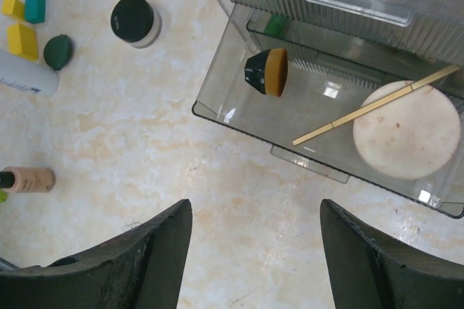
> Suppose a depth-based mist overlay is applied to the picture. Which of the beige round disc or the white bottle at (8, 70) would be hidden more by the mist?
The white bottle
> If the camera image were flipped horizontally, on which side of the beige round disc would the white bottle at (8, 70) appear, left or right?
Right
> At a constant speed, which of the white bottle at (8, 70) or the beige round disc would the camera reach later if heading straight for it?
The white bottle
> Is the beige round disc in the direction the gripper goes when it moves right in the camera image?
Yes
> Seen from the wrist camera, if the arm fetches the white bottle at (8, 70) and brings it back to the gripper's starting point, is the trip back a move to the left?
No
